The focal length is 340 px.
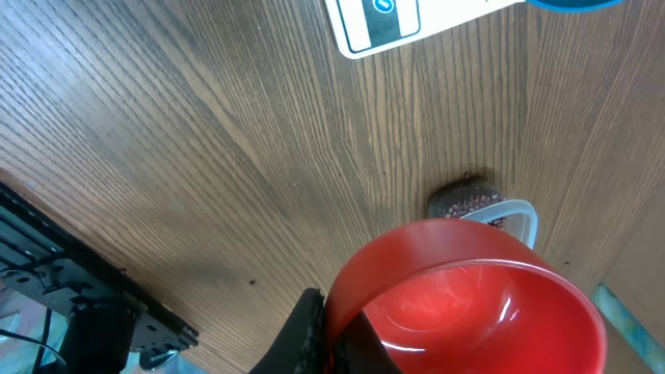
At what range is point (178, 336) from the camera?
0.460 metres

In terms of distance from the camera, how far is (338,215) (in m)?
0.403

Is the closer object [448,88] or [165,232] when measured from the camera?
[448,88]

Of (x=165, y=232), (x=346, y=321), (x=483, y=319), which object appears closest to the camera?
(x=346, y=321)

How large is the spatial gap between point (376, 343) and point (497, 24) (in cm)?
31.0

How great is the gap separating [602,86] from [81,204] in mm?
543

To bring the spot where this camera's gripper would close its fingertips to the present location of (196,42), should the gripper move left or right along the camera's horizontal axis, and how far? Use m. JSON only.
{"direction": "left", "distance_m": 0.099}

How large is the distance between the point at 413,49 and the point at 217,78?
0.536 feet

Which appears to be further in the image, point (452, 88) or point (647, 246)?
point (647, 246)

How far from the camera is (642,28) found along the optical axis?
0.322 meters

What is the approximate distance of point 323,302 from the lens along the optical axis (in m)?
0.087

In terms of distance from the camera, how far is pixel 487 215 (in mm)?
348

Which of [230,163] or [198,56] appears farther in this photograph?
[230,163]

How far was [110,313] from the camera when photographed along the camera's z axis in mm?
361

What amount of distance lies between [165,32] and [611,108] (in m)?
0.464

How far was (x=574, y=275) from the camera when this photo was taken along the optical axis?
2.218 ft

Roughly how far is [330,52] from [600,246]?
63.9 cm

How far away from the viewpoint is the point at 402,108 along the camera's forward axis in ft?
1.061

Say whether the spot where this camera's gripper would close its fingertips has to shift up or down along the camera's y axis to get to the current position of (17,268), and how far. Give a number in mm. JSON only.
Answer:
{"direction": "down", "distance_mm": 42}

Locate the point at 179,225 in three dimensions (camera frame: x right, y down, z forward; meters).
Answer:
(-0.165, 0.041, 0.359)

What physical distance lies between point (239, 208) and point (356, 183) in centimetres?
13.0

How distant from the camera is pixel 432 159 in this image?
1.234ft

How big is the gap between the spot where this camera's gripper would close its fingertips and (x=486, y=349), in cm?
4.8

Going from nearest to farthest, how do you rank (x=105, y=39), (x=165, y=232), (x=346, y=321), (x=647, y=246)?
(x=346, y=321) < (x=105, y=39) < (x=165, y=232) < (x=647, y=246)

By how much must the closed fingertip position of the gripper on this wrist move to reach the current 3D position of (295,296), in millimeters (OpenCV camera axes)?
(-55, 128, 406)

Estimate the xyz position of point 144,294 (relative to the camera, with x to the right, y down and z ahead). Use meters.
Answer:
(-0.233, 0.132, 0.414)

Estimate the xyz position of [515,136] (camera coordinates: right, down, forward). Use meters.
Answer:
(0.207, -0.058, 0.381)
